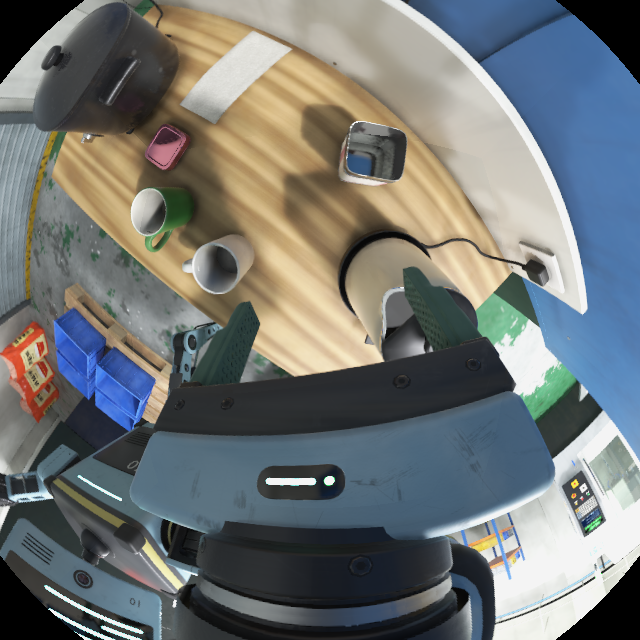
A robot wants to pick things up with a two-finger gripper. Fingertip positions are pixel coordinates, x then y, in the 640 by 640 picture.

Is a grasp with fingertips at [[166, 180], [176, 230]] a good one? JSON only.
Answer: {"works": true}

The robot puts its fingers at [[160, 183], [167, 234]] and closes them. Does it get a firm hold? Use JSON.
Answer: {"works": true}

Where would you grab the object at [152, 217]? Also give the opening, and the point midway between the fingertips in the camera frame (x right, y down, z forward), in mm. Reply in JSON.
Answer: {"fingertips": [[158, 184], [161, 236]], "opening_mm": 90, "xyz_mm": [-262, -178, 300]}

